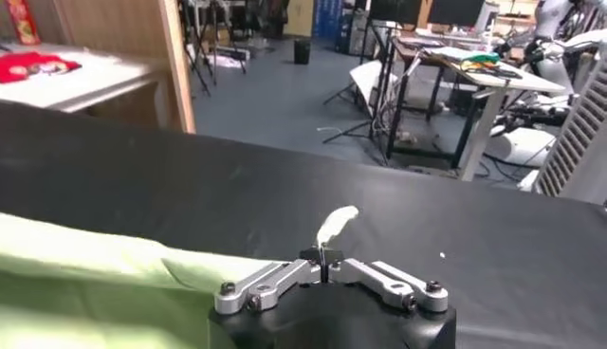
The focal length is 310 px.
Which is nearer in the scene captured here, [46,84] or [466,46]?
[46,84]

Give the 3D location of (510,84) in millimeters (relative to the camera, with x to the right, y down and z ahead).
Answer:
(812, -373, 1221)

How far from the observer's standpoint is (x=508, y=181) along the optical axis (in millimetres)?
2152

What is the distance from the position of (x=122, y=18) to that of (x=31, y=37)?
0.341 m

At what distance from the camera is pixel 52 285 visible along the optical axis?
0.995ft

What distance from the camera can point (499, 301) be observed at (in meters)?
0.334

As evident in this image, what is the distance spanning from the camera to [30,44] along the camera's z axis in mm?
1222

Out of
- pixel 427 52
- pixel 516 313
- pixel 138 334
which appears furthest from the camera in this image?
pixel 427 52

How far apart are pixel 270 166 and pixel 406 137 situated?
7.386 ft

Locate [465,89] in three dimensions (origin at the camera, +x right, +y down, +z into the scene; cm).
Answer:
(176.7, -99.2, 342.7)

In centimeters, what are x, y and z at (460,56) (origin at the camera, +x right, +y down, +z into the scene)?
(75.6, -59.9, 150.9)

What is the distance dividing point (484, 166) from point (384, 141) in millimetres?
754

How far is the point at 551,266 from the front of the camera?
38.2 cm

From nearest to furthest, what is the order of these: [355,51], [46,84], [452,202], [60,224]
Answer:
1. [60,224]
2. [452,202]
3. [46,84]
4. [355,51]

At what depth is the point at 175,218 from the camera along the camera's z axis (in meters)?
0.409

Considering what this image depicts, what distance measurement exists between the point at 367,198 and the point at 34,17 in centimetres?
170.6

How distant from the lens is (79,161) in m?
0.510

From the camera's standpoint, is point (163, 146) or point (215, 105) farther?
point (215, 105)

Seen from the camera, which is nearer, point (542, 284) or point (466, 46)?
point (542, 284)

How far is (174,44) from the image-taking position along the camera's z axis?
1062mm

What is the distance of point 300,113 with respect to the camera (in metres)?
3.072

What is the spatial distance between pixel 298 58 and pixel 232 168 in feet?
15.947

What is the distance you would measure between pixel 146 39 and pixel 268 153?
3.888ft
